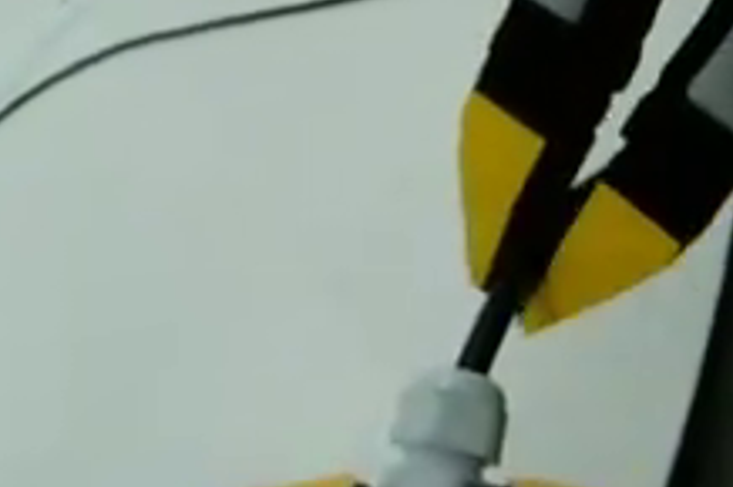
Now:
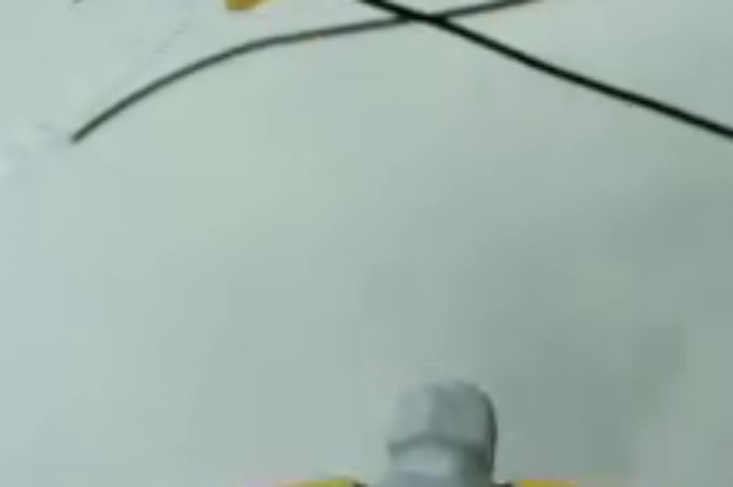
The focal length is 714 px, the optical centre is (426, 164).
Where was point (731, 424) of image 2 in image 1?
[649, 415]
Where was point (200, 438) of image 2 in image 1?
[112, 468]
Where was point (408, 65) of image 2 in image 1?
[292, 49]
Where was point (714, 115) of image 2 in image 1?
hidden
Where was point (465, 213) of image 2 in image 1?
[357, 206]
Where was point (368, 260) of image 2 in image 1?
[261, 265]
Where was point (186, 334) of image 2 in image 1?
[88, 359]
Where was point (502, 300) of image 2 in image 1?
[401, 299]
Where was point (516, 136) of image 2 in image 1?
[405, 118]
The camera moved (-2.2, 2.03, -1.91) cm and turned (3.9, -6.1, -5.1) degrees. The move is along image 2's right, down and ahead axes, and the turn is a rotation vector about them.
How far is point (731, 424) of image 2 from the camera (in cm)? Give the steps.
Same point in image 1: (649, 415)
Lens distortion: too large to triangulate
Depth by eye ≈ 28.8 cm
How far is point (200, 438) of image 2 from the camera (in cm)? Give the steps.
Same point in image 1: (112, 468)
Lens distortion: too large to triangulate
Depth by eye ≈ 33.6 cm
